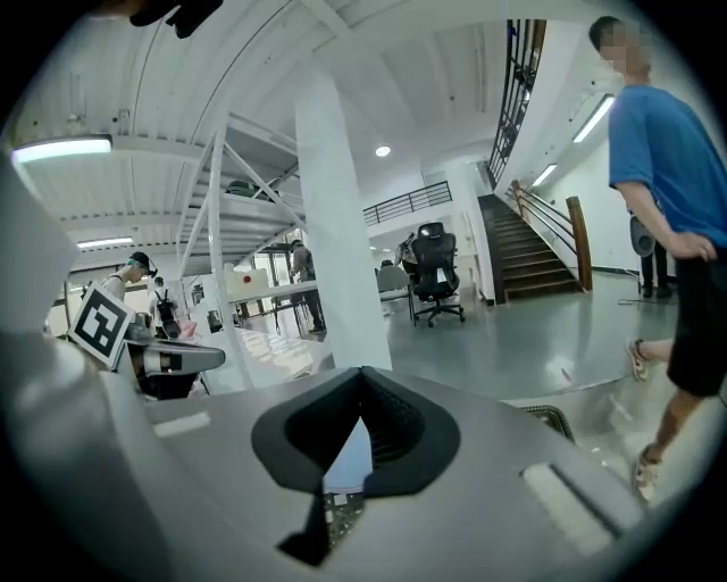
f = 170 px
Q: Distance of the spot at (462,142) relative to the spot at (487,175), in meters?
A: Straight line: 1.40 meters.
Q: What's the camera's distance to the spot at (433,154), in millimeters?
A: Estimated at 5047 millimeters.
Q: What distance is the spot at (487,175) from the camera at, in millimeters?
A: About 4483 millimeters from the camera.
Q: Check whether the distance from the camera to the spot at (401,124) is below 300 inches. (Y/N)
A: Y
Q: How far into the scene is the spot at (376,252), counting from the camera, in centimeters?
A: Somewhere near 674 centimeters.
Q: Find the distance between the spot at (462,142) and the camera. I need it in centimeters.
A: That's 433 centimeters.
